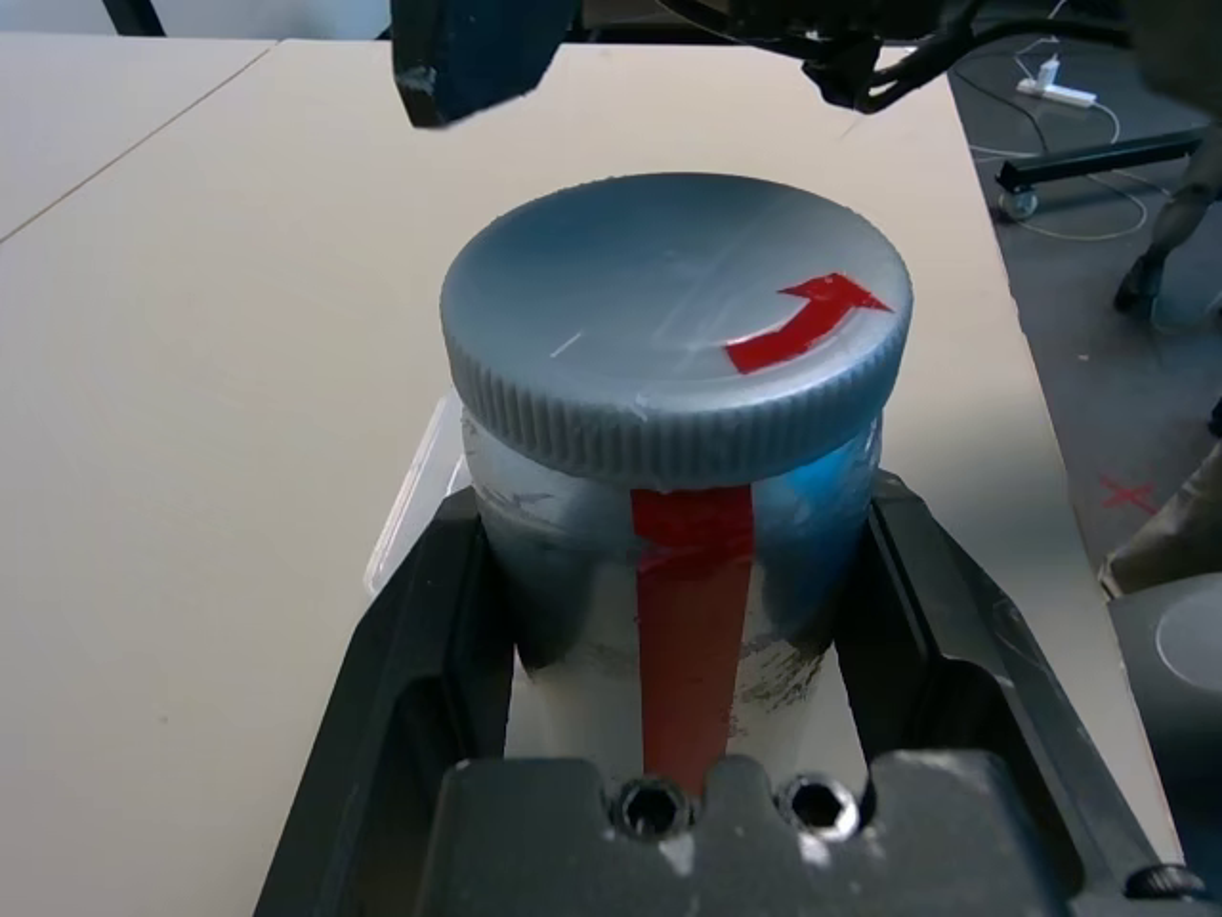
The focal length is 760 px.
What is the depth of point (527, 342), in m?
0.077
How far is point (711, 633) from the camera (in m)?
0.091
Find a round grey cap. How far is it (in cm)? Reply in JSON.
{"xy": [663, 333], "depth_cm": 7.7}
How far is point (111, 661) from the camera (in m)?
0.255
